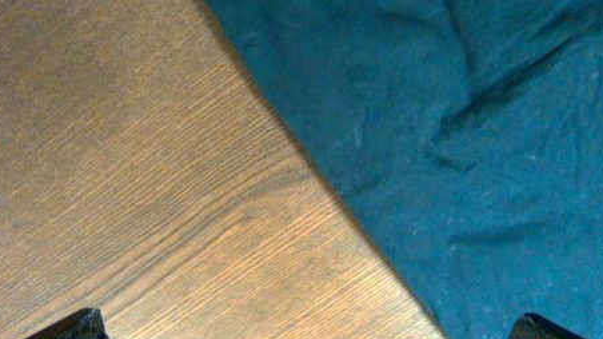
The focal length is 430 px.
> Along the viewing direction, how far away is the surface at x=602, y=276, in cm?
About 26.6cm.
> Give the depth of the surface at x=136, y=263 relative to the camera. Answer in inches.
Its depth is about 10.5in.
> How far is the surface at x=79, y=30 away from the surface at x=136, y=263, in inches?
5.5in or so.
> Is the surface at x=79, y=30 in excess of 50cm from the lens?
no
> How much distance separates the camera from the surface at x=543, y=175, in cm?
Approximately 25.2cm.
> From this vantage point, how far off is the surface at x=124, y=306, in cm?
It's roughly 27.2cm from the lens.
